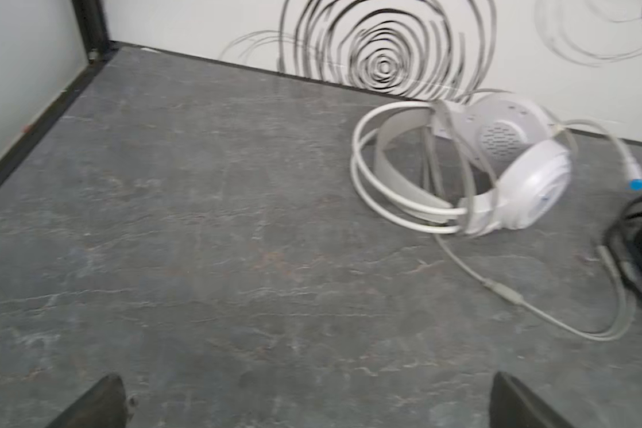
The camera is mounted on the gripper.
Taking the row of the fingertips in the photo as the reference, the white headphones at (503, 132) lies above it.
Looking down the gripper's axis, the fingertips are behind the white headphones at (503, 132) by 13.6 in.
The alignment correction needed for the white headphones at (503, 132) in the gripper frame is 8.9 in right and 2.8 in down.
